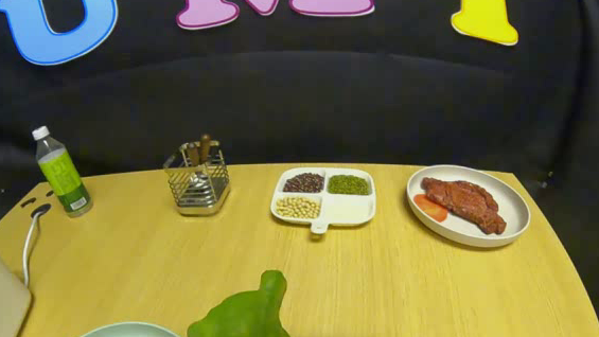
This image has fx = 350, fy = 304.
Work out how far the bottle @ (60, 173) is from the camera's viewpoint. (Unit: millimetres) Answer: About 549 millimetres
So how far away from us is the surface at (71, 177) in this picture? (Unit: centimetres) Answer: About 57 centimetres
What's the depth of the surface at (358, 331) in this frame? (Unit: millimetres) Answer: About 326 millimetres
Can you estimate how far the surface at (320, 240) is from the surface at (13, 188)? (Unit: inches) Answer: About 38 inches
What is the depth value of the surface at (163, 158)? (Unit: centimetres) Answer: About 76 centimetres
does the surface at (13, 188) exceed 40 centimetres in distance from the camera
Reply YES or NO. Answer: YES
